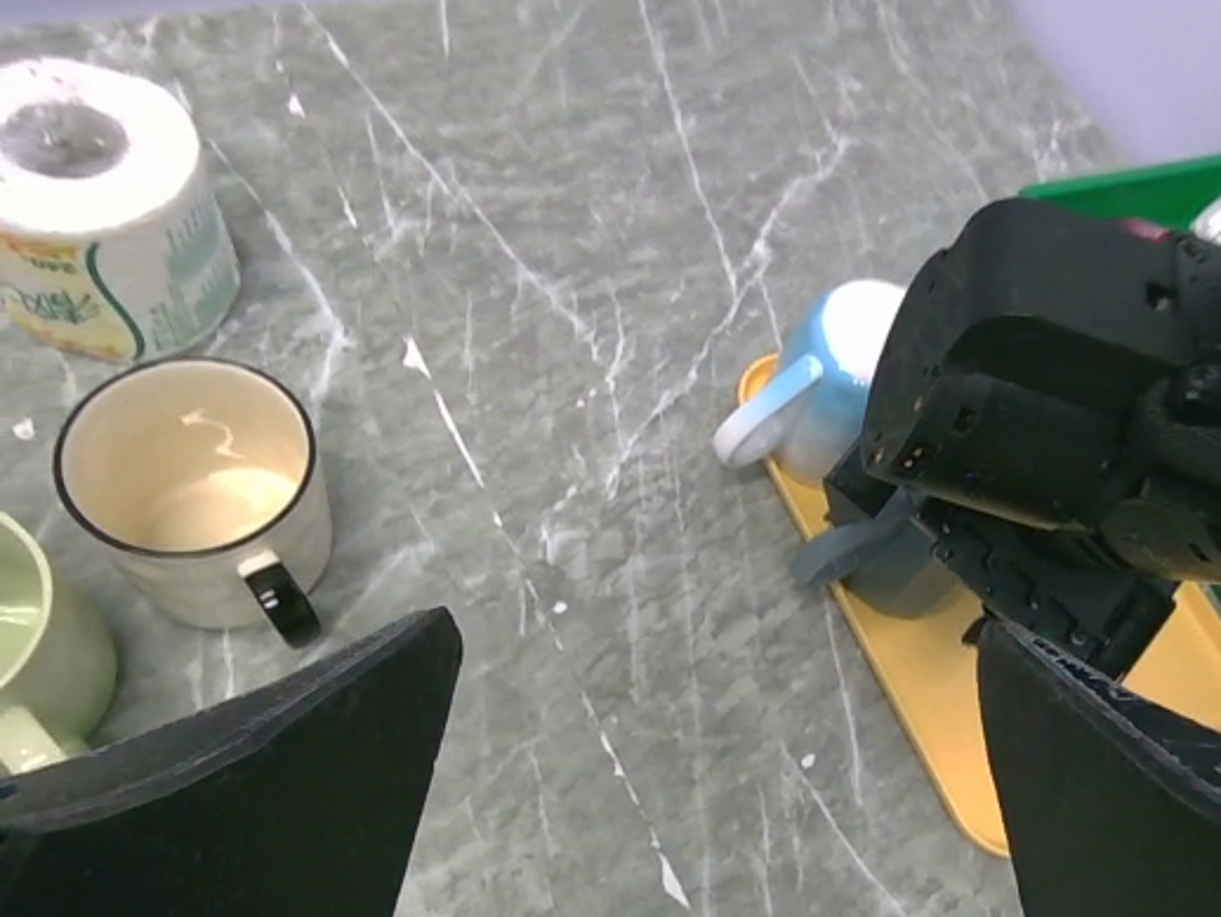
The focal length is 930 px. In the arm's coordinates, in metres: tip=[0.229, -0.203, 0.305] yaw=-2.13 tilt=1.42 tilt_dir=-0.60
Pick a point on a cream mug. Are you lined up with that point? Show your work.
Cream mug: at (185, 463)
Where the gripper would land if lowered straight down: (542, 900)
Offset right in the picture: about -0.183 m
Offset up in the picture: about 0.168 m
Picture right, in the arm's axes = (cos(yaw), sin(yaw)) = (cos(-2.13), sin(-2.13)) = (-0.531, -0.848)
Picture up, in the arm's axes = (-sin(yaw), cos(yaw)) = (0.848, -0.531)
Move = offset right * picture right + offset up * picture up = -0.183 * (-0.531, -0.848) + 0.168 * (0.848, -0.531) = (0.240, 0.066) m
Goal = tip + move = (0.229, -0.203) + (0.240, 0.066) = (0.469, -0.137) m
Distance to move = sqrt(0.240^2 + 0.066^2) = 0.249 m
Lined up (within 0.02 m)? 0.249 >= 0.02, so no
